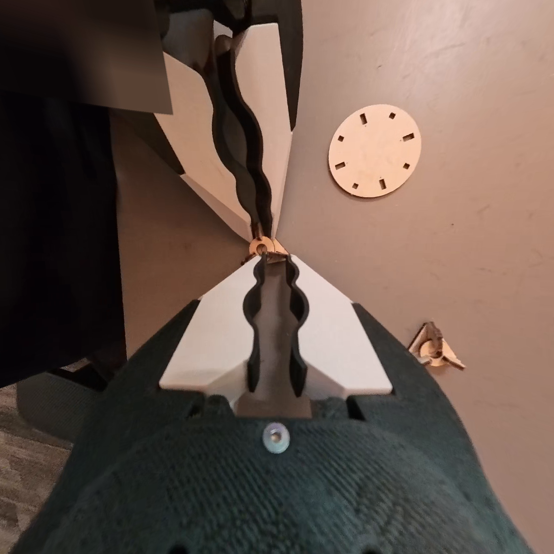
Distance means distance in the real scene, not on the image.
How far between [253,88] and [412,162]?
100 millimetres

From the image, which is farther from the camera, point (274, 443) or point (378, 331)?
point (378, 331)

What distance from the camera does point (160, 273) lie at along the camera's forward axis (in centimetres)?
19.0

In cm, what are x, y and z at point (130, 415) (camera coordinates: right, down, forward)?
(-3.6, 3.4, 5.7)

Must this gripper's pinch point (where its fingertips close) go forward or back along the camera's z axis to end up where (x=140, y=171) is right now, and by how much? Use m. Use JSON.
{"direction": "forward", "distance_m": 0.028}

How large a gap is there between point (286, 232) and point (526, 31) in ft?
0.537

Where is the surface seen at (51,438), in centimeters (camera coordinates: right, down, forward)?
(-126.1, 90.4, 130.2)

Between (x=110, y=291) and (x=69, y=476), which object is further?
(x=110, y=291)

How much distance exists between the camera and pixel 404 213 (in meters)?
0.147

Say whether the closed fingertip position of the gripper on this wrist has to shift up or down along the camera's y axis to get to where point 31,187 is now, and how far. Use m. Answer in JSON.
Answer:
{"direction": "up", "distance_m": 0.042}

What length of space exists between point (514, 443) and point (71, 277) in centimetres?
33.6

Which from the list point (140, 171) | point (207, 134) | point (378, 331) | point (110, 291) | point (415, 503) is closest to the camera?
point (415, 503)

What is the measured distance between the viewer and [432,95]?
13.5cm

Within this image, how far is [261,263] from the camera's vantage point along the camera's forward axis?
122 mm

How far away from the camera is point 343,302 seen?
94mm

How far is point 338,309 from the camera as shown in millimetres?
91

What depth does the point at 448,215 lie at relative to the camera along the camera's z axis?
142mm

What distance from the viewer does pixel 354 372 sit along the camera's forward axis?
6.8 centimetres

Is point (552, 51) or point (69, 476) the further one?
point (552, 51)

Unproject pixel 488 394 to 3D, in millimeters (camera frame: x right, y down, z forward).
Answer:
(138, 76, 151)

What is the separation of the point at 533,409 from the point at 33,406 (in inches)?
21.42

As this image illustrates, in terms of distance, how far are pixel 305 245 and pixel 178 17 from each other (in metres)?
0.133

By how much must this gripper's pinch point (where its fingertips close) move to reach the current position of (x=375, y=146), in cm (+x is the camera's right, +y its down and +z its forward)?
(6.1, -6.6, -1.0)

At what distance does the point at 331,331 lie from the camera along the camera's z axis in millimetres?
81

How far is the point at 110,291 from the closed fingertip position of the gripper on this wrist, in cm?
16.2

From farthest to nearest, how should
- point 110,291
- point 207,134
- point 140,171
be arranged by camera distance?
point 110,291 → point 140,171 → point 207,134
